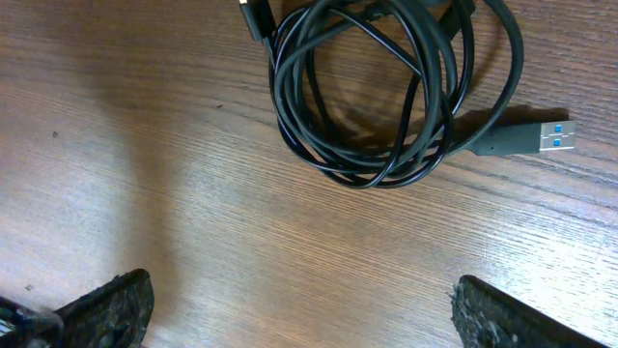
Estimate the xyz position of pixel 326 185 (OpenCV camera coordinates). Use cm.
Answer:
(1.2, 0.7, 18.5)

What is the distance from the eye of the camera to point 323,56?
0.508 feet

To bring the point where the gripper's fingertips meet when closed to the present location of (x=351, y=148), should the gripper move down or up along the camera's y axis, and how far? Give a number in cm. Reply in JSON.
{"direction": "up", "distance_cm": 4.7}

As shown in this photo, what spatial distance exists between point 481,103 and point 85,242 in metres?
0.341

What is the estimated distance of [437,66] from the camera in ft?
0.376

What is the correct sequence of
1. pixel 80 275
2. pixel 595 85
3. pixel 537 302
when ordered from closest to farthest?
pixel 595 85 < pixel 537 302 < pixel 80 275

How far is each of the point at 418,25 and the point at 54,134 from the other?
27.3 cm

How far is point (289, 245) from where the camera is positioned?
0.214 metres

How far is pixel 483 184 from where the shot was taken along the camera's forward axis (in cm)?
15.6

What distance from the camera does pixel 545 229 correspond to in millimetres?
155

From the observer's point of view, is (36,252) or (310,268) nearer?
(310,268)

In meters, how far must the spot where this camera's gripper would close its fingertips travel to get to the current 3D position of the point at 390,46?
0.096

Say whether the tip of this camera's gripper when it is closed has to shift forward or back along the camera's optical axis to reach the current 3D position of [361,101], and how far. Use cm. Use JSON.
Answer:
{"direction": "forward", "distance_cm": 6.3}

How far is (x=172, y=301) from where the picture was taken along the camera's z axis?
0.289 metres

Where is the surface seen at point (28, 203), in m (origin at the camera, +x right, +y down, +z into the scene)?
(-0.266, 0.029, 0.298)

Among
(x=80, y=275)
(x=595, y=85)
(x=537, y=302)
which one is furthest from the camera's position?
(x=80, y=275)

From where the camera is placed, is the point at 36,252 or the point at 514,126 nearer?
the point at 514,126

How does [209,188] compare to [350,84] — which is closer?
[350,84]

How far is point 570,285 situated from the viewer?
0.536ft

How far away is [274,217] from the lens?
20.8 cm

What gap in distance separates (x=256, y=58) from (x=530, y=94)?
130 mm

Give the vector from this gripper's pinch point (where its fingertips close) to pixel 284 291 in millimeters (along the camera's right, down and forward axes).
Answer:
(-16, 54, 140)

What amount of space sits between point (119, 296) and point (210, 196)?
0.143 meters

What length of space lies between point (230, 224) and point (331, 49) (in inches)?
5.41

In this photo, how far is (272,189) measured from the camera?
19.9 cm

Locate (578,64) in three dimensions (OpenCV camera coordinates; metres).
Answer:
(0.109, -0.044, 0.124)
